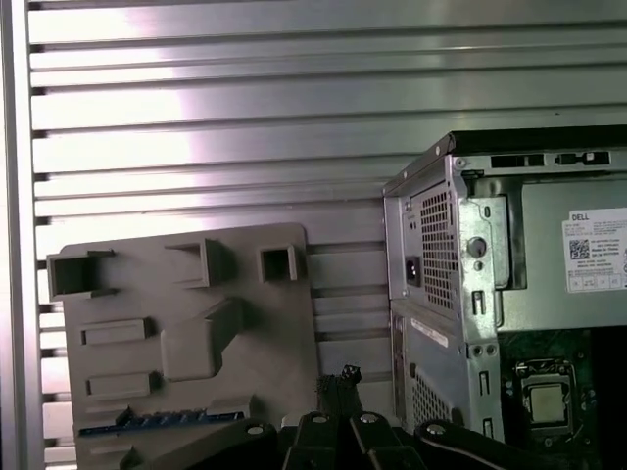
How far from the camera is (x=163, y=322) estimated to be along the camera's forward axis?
340 mm

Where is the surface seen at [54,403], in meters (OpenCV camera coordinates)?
(-0.230, 0.146, 0.343)

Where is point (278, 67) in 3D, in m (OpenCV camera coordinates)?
(-0.031, -0.160, 0.357)

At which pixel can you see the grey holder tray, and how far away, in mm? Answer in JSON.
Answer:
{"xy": [187, 334], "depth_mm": 206}

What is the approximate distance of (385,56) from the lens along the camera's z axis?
0.360 m

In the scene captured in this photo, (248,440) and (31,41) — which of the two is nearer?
(248,440)

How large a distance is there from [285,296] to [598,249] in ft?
0.754

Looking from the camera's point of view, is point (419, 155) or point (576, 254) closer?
point (576, 254)

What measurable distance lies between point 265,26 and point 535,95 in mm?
262

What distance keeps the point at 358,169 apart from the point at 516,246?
191 mm

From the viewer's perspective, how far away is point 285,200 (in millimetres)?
354

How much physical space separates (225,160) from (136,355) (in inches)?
7.52

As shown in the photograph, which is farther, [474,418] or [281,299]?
[281,299]

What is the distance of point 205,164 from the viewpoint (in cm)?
35.3

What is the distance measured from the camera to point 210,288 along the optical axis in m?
0.342

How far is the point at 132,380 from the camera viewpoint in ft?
1.081

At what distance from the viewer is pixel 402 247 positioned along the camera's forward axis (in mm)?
341

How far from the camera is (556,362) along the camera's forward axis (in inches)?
13.29
